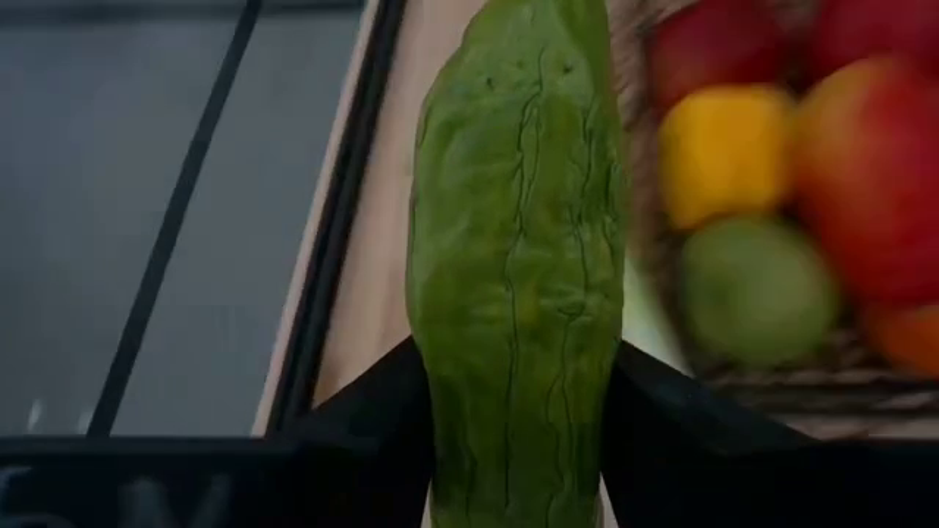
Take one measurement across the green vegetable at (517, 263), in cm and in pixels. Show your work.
True size ~ 3.5 cm
Endpoints: (407, 261), (623, 266)
Size in pixels = sqrt((623 - 407)**2 + (266 - 261)**2) = 216 px
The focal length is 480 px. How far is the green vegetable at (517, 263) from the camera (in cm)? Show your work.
Depth = focal length * true size / size in pixels = 480 * 3.5 / 216 = 7.8 cm
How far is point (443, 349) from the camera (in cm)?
7.6
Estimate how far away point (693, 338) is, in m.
0.26
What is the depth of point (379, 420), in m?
0.06
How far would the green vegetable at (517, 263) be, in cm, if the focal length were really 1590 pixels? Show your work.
Depth = focal length * true size / size in pixels = 1590 * 3.5 / 216 = 25.8 cm
